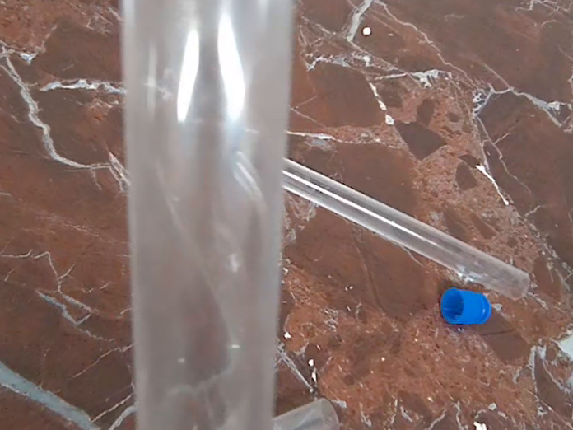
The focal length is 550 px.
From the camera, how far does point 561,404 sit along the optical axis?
0.998 ft

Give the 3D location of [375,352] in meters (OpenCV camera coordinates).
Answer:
(0.040, 0.061, 0.275)

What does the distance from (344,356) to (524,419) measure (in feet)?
0.31

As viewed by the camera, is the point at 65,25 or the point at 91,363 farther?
the point at 65,25

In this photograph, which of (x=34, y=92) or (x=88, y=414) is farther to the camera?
(x=34, y=92)

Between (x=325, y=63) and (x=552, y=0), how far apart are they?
0.21 m

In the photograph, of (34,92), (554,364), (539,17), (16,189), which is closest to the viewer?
(16,189)

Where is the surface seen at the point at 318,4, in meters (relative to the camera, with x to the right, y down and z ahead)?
(0.017, -0.124, 0.352)

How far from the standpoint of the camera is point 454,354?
292 millimetres

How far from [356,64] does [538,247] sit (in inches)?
5.59

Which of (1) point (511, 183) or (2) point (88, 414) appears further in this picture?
(1) point (511, 183)

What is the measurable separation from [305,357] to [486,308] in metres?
0.10

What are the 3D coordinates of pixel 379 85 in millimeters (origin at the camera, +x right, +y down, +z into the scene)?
(53, -73, 344)

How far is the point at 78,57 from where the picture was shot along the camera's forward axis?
27.4 centimetres

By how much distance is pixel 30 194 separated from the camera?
0.24m

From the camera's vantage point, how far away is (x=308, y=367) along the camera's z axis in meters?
0.26

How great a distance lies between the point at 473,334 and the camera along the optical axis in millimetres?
300

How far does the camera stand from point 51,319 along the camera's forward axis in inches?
8.80

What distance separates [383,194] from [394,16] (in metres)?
0.13

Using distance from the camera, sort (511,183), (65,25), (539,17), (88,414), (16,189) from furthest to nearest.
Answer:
(539,17)
(511,183)
(65,25)
(16,189)
(88,414)

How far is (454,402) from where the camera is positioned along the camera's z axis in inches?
11.08

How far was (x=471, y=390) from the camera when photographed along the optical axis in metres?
0.29

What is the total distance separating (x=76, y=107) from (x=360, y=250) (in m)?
0.16
